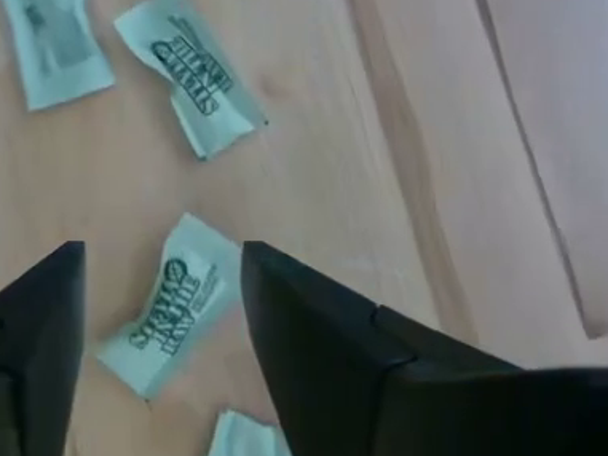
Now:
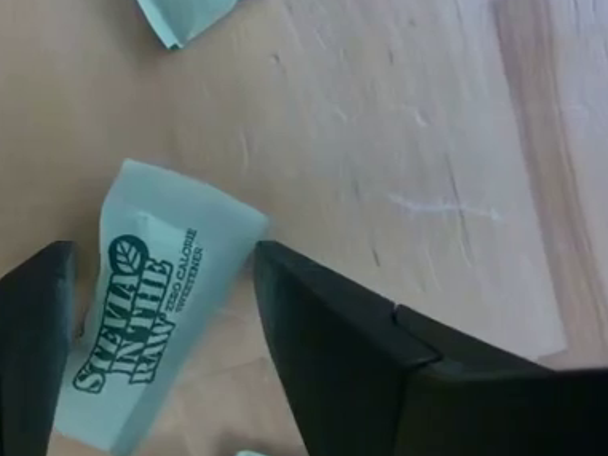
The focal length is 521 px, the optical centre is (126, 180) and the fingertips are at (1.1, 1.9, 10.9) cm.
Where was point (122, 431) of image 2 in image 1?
[151, 382]
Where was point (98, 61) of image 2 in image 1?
[160, 163]
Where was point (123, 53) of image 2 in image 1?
[176, 160]
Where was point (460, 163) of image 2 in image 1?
[375, 238]
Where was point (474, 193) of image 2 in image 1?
[384, 256]
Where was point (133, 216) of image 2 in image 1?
[182, 249]
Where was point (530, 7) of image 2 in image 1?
[414, 153]
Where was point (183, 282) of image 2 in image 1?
[204, 295]
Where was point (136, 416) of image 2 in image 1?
[161, 374]
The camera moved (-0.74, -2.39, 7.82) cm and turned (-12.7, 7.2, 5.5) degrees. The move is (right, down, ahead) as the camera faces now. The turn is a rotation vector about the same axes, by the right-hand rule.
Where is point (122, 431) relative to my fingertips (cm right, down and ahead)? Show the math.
Same point in image 1: (151, 382)
Lens distortion: small
Without the rotation = (151, 382) rotated by (12.7, -7.2, -5.5) degrees = (99, 258)
Shift in y = 258 - 431 = -173 px
Pixels from centre = 258 - 180 = 78 px
Depth = (focal length × move down - pixels from centre × move ahead) / shift = (521 × (-2.39) - 78 × 7.82) / (-173) = (-1245.19 - 609.96) / (-173) = -1855.15 / (-173) = 10.7 cm
Right of the camera = (x - centre x) × depth / focal length = (122 - 126) × 10.7 / 521 = -0.1 cm
Down from the camera = (y - centre y) × depth / focal length = (431 - 180) × 10.7 / 521 = 5.2 cm
Offset = (right, down, depth) - fingertips = (-0.1, 5.2, 10.7) - (1.1, 1.9, 10.9) = (-1.2, 3.3, -0.2) cm
Between the fingers? no
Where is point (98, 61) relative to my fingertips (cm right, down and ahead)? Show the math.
Same point in image 1: (160, 163)
Lens distortion: small, but the parallax is too slight for a reliable depth
Estimated depth ≈ 10.1 cm
Right of the camera = (x - centre x) × depth / focal length = (98 - 126) × 10.1 / 521 = -0.5 cm
Down from the camera = (y - centre y) × depth / focal length = (61 - 180) × 10.1 / 521 = -2.3 cm
Offset = (right, down, depth) - fingertips = (-0.5, -2.3, 10.1) - (1.1, 1.9, 10.9) = (-1.6, -4.2, -0.8) cm
Between the fingers? no
